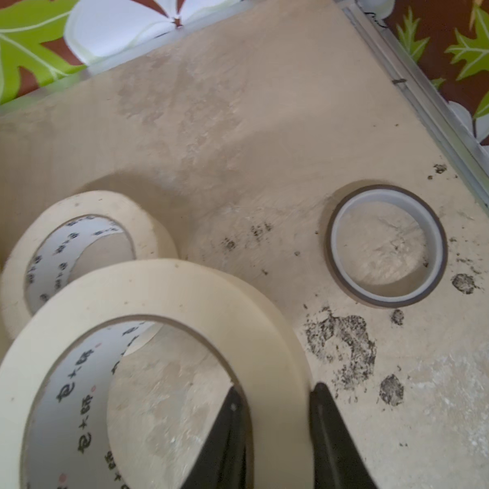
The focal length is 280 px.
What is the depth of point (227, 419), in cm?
7.7
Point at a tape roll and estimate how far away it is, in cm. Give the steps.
Position in the image: (388, 194)
Endpoints: (327, 227), (445, 266)
Apparent size = √((445 - 327)² + (266 - 227)²) = 124 px
True size ≈ 9.0 cm
Distance = focal length · true size / apparent size = 280 · 9.0 / 124 = 20.3 cm
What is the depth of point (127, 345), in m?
0.117
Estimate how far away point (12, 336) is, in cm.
18.5
